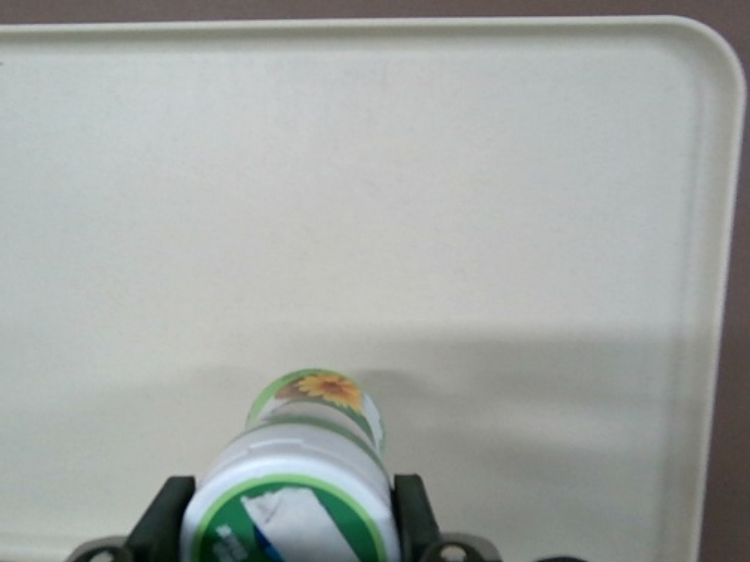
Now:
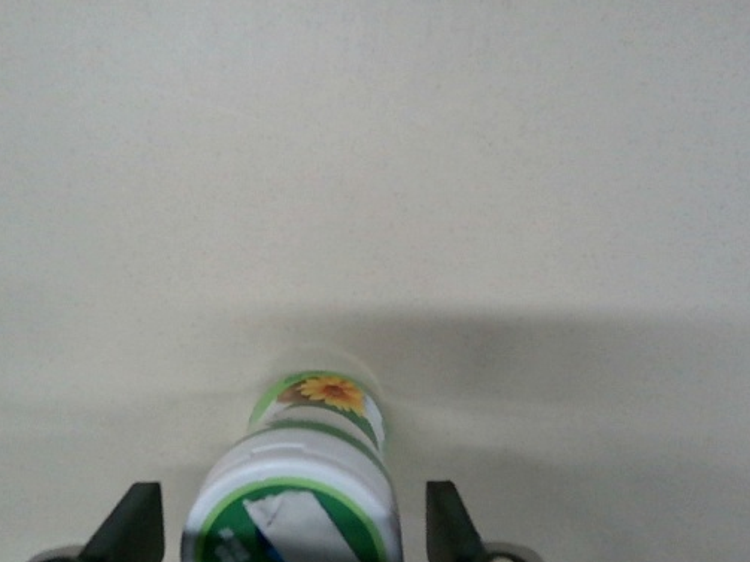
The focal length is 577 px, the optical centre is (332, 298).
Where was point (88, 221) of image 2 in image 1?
[80, 258]
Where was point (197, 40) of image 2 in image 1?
[156, 121]
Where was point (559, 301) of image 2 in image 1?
[439, 308]
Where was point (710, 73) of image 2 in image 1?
[541, 130]
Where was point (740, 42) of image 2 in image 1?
[561, 107]
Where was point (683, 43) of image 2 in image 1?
[519, 109]
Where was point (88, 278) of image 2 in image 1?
[81, 301]
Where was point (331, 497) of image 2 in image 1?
moved
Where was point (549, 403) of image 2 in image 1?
[437, 387]
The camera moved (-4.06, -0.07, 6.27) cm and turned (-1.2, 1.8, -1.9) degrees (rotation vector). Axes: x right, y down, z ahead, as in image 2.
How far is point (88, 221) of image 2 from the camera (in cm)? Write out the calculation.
Same point in image 1: (80, 258)
Lens distortion: small
With the camera's turn undone = (80, 258) rotated by (1.2, -1.8, 1.9) degrees = (59, 236)
Parallax in x = 59 − 88 = -29 px
Pixels from centre = 59 − 332 = -273 px
Depth = (focal length × move right − pixels from centre × move ahead) / parallax = (577 × (-4.06) − (-273) × 6.27) / (-29) = (-2342.62 − (-1711.71)) / (-29) = -630.91 / (-29) = 21.8 cm
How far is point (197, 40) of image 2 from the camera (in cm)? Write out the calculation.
Same point in image 1: (156, 121)
Lens distortion: small
With the camera's turn undone = (156, 121) rotated by (1.2, -1.8, 1.9) degrees = (141, 100)
Parallax in y = 100 − 40 = 60 px
Pixels from centre = 100 − 298 = -198 px
Depth = (focal length × move down − pixels from centre × move ahead) / parallax = (577 × (-0.07) − (-198) × 6.27) / 60 = (-40.39 − (-1241.46)) / 60 = 1201.07 / 60 = 20.0 cm
